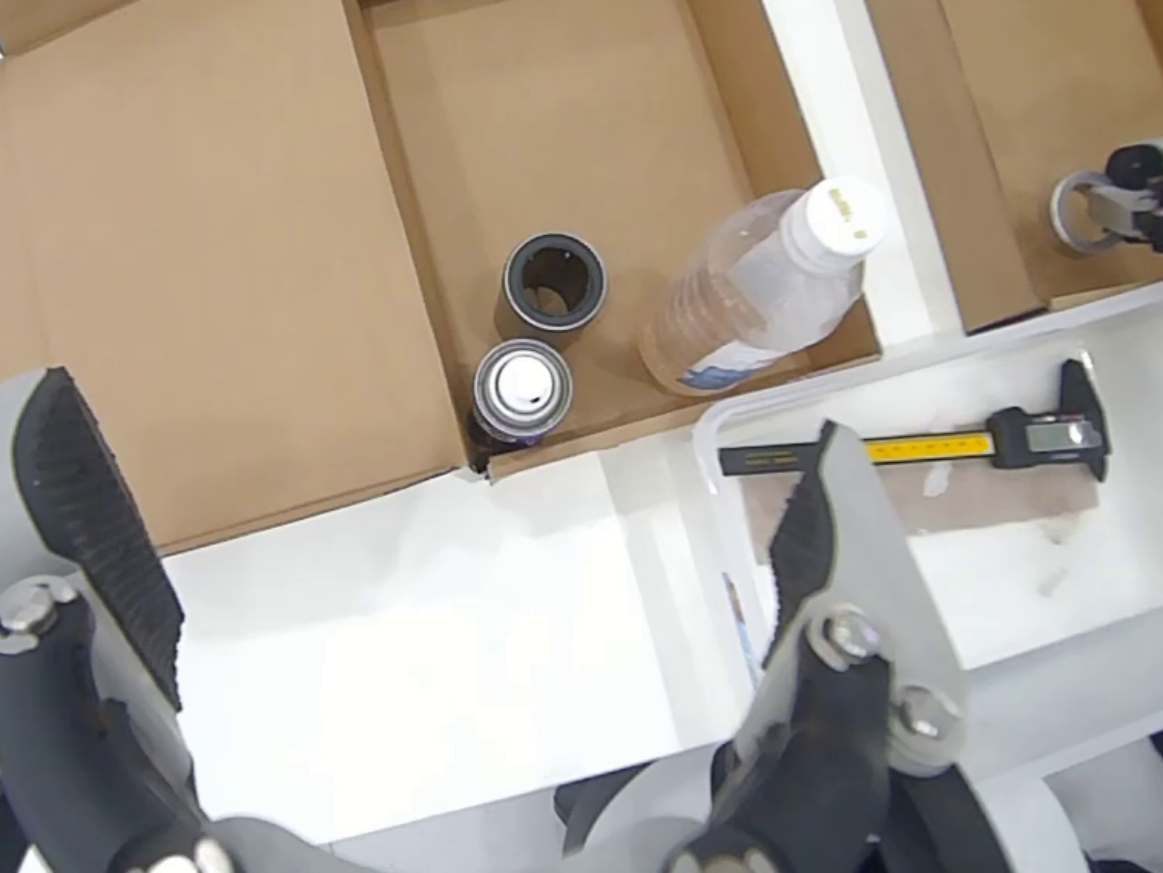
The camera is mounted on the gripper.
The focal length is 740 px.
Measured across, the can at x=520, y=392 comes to 5cm.
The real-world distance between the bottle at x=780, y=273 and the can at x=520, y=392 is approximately 11cm.
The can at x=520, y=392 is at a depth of 32cm.
